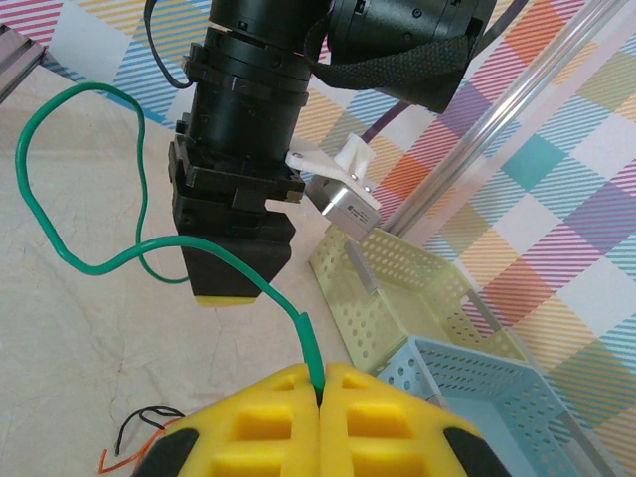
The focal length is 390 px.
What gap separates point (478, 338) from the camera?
1.991 ft

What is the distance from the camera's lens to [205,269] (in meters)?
0.199

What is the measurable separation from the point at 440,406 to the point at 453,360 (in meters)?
0.129

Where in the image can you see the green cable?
(306, 343)

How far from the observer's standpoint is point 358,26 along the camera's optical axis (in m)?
0.160

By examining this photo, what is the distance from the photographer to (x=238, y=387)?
0.318 metres

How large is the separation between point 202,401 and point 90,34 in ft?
1.759

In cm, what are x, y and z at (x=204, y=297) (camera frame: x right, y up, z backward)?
(-5.9, -3.1, -21.0)

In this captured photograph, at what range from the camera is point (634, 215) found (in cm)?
56.5

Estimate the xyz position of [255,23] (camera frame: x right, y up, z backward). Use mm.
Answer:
(-25, 96, -172)

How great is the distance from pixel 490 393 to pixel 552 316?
17.0 cm

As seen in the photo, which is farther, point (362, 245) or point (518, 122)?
point (518, 122)

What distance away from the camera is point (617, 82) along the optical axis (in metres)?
0.649

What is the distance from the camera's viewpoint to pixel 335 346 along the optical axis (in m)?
0.441

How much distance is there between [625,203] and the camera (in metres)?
0.579

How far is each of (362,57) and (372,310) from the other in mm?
305

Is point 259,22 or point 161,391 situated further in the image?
point 161,391

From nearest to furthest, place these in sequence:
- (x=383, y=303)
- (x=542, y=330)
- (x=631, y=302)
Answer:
(x=383, y=303)
(x=631, y=302)
(x=542, y=330)
